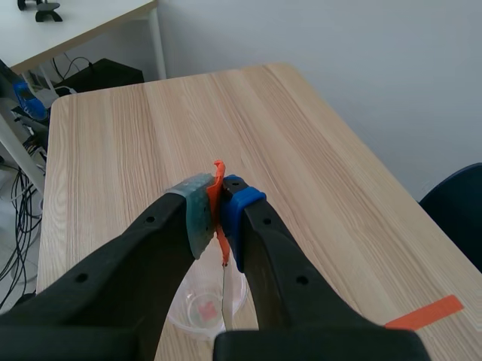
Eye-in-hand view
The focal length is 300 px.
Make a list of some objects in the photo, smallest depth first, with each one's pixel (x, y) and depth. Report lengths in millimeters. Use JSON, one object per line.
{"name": "clear plastic cup", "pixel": [195, 309], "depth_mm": 375}
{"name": "dark blue chair", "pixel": [455, 204], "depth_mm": 521}
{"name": "white desk", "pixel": [25, 43], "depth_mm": 868}
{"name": "black box", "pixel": [105, 73], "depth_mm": 1288}

